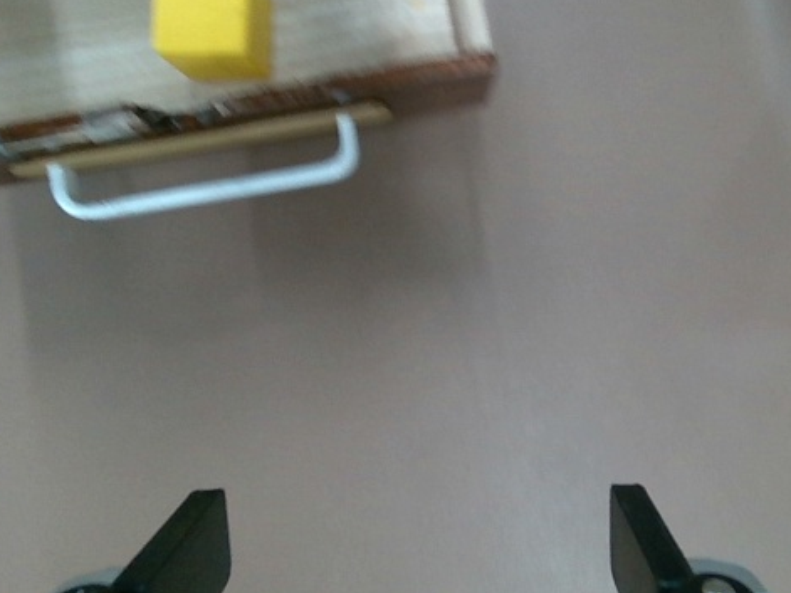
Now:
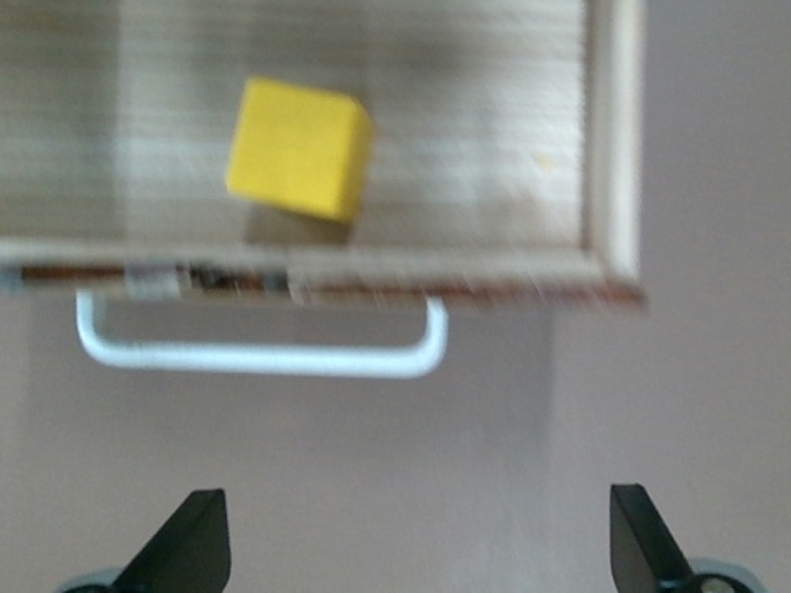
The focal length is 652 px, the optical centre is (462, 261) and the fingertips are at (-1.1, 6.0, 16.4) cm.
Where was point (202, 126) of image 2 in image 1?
[129, 29]
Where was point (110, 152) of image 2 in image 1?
[56, 64]
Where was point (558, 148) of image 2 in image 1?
out of view
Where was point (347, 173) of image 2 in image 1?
[251, 21]
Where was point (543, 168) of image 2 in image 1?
[416, 9]
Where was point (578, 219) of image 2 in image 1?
[452, 42]
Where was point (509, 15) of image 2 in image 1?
out of view
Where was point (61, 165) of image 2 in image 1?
[18, 83]
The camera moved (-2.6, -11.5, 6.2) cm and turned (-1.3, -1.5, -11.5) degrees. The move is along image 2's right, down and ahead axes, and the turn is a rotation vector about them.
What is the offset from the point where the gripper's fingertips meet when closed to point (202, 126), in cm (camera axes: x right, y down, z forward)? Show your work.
Same point in image 1: (129, 29)
Lens distortion: small
With the camera's turn undone = (129, 29) rotated by (1.3, 1.5, 11.5) degrees = (201, -45)
Parallax in y = -45 − 126 = -171 px
Pixels from centre = -45 − 261 = -306 px
Depth = (focal length × move down − pixels from centre × move ahead) ÷ parallax = (652 × (-11.5) − (-306) × 6.2) ÷ (-171) = (-7498 − (-1897.2)) ÷ (-171) = -5600.8 ÷ (-171) = 32.8 cm
Right of the camera = (x − centre x) × depth ÷ focal length = (202 − 462) × 32.8 ÷ 652 = -13.1 cm
Down from the camera = (y − centre y) × depth ÷ focal length = (126 − 261) × 32.8 ÷ 652 = -6.8 cm
Offset = (right, down, depth) − fingertips = (-13.1, -6.8, 32.8) − (-1.1, 6.0, 16.4) = (-12.0, -12.8, 16.4) cm
Is that point where the fingertips would close? no
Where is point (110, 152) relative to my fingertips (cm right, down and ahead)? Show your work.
Same point in image 1: (56, 64)
Lens distortion: small
With the camera's turn undone = (56, 64) rotated by (1.3, 1.5, 11.5) degrees = (124, -24)
Parallax in y = -24 − 152 = -176 px
Pixels from centre = -24 − 261 = -285 px
Depth = (focal length × move down − pixels from centre × move ahead) ÷ parallax = (652 × (-11.5) − (-285) × 6.2) ÷ (-176) = (-7498 − (-1767)) ÷ (-176) = -5731 ÷ (-176) = 32.6 cm
Right of the camera ≈ -17.8 cm
Down from the camera ≈ -5.5 cm
Offset = (right, down, depth) − fingertips = (-17.8, -5.5, 32.6) − (-1.1, 6.0, 16.4) = (-16.7, -11.5, 16.2) cm
Is that point where the fingertips would close? no
